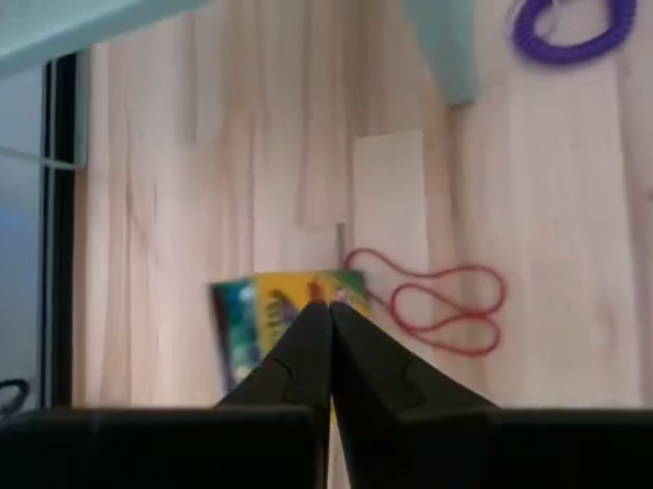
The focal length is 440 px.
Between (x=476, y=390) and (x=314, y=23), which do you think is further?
(x=314, y=23)

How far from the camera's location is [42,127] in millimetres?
358

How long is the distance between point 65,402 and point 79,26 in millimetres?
318

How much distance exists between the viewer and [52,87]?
358 millimetres

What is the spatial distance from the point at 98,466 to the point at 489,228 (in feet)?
0.76

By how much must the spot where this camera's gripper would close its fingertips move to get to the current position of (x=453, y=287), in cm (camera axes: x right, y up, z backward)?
(6.7, -0.3, -13.4)

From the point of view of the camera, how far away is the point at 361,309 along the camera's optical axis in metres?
0.25

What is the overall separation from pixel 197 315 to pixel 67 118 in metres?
0.21

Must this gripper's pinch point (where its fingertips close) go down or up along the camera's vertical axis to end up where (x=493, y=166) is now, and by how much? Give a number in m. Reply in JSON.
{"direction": "up", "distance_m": 0.062}

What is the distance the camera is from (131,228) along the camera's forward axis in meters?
0.34

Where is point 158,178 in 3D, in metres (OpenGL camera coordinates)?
(-0.130, 0.051, -0.330)

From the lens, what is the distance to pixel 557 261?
0.746 ft

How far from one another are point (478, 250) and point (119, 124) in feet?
0.96

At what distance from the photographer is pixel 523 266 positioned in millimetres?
233

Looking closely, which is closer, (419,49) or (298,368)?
(298,368)

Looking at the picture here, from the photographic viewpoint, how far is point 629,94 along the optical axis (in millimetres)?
221

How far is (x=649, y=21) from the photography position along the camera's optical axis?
220mm

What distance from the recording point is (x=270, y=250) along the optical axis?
28.9cm

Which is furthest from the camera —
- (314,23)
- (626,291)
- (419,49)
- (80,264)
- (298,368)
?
(80,264)

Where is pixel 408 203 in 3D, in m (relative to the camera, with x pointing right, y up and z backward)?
(0.046, 0.024, -0.257)

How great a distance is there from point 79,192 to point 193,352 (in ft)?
0.59

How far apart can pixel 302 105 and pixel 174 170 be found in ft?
0.36

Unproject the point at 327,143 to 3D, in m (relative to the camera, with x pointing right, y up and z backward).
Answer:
(0.000, 0.064, -0.279)

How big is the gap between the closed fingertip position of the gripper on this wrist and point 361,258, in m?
0.16

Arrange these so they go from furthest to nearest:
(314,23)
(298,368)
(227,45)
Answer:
(227,45), (314,23), (298,368)

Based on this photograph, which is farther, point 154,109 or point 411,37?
point 154,109

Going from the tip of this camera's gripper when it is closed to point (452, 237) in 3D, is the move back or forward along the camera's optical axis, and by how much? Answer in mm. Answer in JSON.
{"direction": "forward", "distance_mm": 137}
